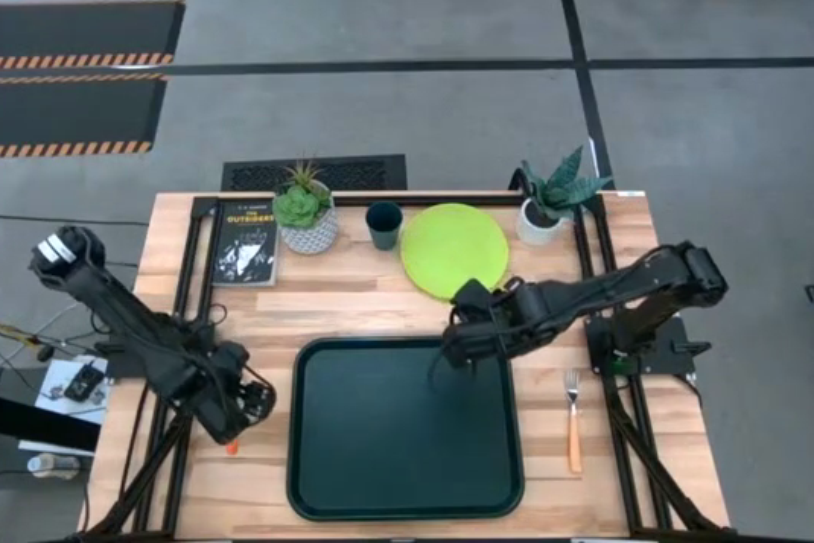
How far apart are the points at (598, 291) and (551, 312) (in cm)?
7.0
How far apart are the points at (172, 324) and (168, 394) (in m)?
0.22
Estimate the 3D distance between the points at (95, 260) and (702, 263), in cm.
85.6
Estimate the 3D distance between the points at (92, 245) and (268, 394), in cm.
36.8
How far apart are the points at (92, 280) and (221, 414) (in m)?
0.27
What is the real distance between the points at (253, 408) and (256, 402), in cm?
1.1
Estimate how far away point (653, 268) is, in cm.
62.6
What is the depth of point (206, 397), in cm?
74.5
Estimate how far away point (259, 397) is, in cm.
85.3
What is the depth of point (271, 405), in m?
0.86
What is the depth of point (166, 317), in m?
0.90
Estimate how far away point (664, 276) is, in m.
0.62
